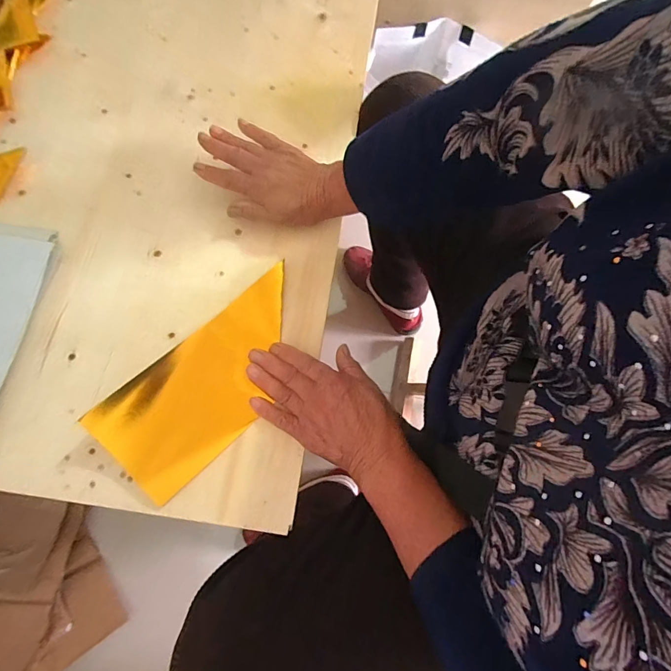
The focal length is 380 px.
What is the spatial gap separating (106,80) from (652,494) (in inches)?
26.77

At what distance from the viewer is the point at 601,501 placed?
0.173 m

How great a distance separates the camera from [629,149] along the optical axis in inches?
7.90

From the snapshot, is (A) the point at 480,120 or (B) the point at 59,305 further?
(B) the point at 59,305

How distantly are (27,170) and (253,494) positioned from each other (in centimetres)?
45.1

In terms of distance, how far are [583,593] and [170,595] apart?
75.6cm

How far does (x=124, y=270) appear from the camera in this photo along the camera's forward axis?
0.425 metres

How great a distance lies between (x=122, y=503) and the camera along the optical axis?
0.364m

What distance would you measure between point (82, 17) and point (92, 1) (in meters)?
0.031

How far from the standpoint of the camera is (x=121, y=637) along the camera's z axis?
678 millimetres

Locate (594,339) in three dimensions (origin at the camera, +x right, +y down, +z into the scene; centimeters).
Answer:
(12.5, 0.2, 18.4)

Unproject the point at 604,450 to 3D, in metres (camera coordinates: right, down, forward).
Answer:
(0.128, 0.054, 0.183)

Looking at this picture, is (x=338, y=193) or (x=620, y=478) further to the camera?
(x=338, y=193)

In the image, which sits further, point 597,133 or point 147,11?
point 147,11

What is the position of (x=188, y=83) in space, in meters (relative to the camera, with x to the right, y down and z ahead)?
(-0.191, -0.330, 0.495)

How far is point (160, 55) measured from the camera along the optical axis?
20.16 inches

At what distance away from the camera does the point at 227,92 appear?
49.7 cm

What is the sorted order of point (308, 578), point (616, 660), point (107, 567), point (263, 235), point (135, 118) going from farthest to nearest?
point (107, 567)
point (135, 118)
point (263, 235)
point (308, 578)
point (616, 660)

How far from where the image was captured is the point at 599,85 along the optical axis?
20.3cm

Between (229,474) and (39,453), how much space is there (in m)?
0.183

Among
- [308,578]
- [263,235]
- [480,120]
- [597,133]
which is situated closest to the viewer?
[597,133]

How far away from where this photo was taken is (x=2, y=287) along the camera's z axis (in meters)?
0.410

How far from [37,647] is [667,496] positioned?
923 mm
